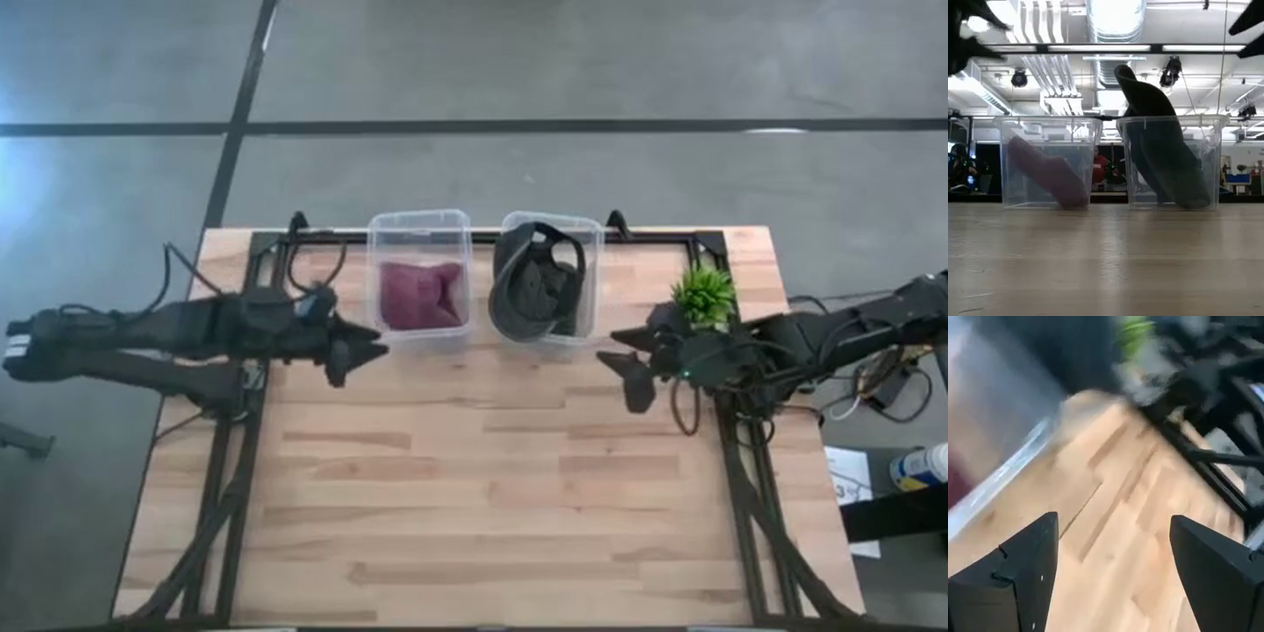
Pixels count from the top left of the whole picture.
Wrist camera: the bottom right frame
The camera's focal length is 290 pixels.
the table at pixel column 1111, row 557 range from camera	435 millimeters
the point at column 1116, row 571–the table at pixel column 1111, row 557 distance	22 millimeters
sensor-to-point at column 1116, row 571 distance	426 millimeters
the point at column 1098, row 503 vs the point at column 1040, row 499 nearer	the point at column 1040, row 499
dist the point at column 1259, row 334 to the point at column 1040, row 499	387 millimeters
